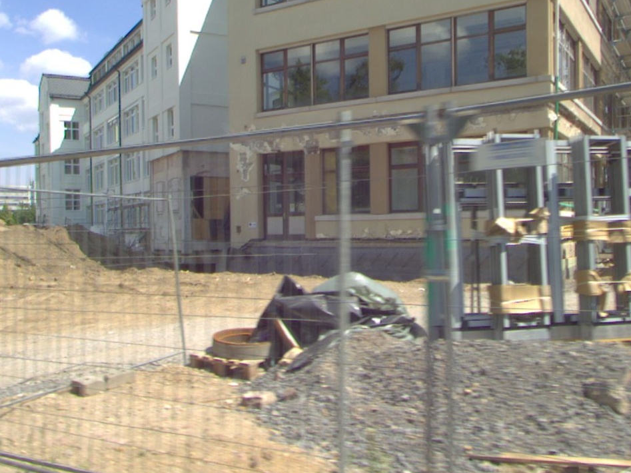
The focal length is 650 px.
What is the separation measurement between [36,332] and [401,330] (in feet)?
23.0

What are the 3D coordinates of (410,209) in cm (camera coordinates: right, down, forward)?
(390, -108, 2717)

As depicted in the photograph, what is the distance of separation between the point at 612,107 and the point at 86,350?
3494cm

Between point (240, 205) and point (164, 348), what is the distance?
754 inches

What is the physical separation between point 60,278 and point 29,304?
20.3ft

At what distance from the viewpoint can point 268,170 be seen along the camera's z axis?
30.3 meters

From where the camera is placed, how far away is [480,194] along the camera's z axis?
751cm

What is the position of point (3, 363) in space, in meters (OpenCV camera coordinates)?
(-3.95, 1.54, 8.17)

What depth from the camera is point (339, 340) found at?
6358 mm

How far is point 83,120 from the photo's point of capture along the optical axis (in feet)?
259

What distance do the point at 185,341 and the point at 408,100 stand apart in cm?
1653

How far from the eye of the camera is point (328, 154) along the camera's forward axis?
86.0 ft

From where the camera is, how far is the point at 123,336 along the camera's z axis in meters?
10.2

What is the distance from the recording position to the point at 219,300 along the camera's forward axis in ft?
47.9

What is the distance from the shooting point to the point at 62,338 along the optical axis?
9930 mm

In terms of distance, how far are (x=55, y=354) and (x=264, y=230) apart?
19185 millimetres

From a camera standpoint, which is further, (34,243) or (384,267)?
(34,243)

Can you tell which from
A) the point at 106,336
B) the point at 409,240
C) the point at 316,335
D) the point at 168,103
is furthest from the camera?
the point at 168,103

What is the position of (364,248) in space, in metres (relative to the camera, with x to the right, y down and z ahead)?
(1.86, 0.46, 25.07)

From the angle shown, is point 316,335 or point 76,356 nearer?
point 316,335

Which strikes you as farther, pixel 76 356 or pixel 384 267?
pixel 384 267

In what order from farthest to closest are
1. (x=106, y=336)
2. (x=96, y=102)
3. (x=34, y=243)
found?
(x=96, y=102)
(x=34, y=243)
(x=106, y=336)

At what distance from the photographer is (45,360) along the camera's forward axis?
830 cm
